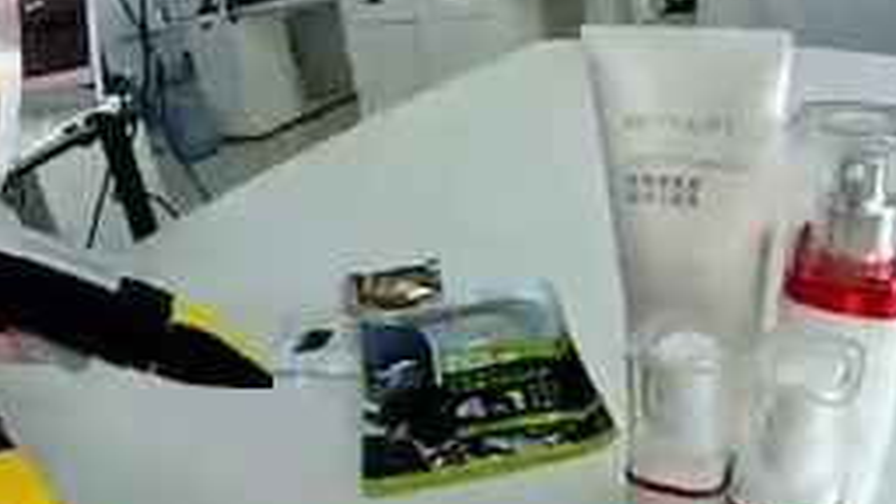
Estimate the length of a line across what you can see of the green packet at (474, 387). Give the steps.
True size ≈ 11.2 cm
Edge pixels: (365, 407), (582, 368)
Size in pixels = √((582 - 365)² + (407 - 368)²) = 220 px
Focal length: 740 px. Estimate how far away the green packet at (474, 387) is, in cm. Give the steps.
Depth = focal length · true size / size in pixels = 740 · 11.2 / 220 = 37.7 cm
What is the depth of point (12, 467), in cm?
14.1
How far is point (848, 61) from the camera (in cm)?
87.1
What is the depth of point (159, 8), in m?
3.628
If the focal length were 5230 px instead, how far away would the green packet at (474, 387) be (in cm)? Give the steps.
Depth = focal length · true size / size in pixels = 5230 · 11.2 / 220 = 266.3 cm
